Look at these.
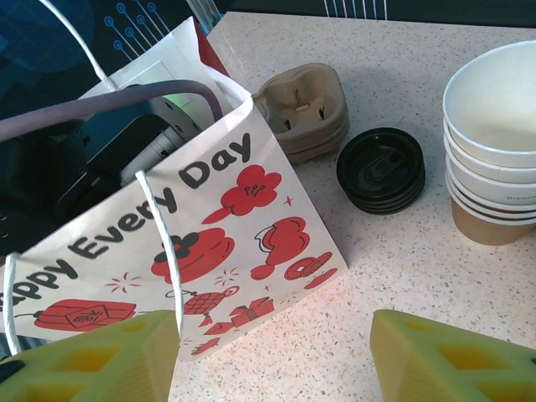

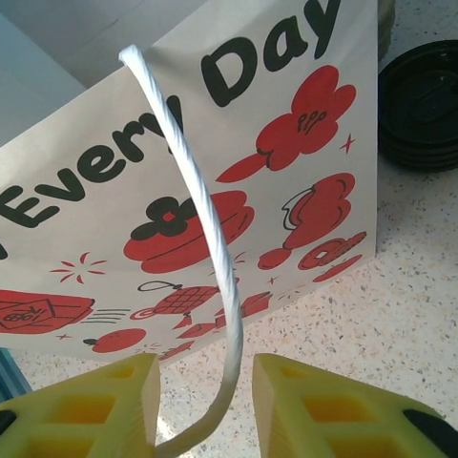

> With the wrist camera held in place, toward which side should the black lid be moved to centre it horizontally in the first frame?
left
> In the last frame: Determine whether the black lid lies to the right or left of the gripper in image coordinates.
right
